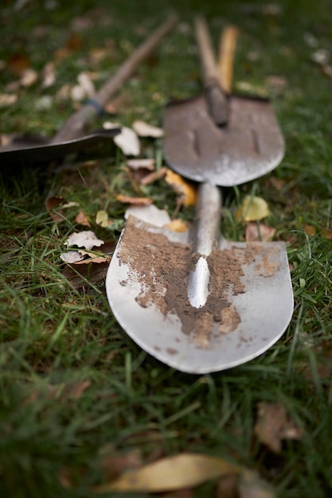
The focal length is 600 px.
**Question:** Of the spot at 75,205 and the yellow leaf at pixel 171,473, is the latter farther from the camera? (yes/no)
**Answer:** no

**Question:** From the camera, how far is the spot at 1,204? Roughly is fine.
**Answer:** From the look of it, the spot at 1,204 is 30 inches from the camera.

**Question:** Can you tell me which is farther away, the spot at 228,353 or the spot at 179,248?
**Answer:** Of the spot at 228,353 and the spot at 179,248, the camera is farther from the spot at 179,248.

